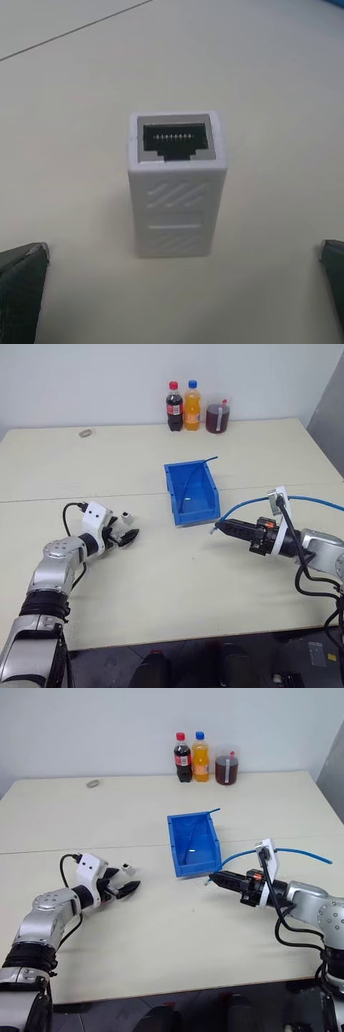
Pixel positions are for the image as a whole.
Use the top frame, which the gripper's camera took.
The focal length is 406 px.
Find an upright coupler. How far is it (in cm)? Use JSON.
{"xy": [175, 185], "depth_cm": 9.0}
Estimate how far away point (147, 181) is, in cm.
8.9
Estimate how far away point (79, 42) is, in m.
0.179
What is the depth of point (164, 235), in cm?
10.1
